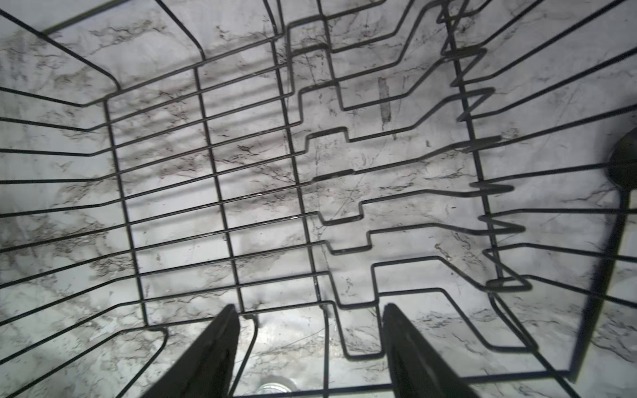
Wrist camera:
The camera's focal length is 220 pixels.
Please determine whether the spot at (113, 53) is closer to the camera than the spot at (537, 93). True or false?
false

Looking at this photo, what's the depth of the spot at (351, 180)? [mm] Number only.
216

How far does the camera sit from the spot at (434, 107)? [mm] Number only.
203

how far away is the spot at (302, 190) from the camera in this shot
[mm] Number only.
224

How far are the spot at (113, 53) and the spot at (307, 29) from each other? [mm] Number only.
232

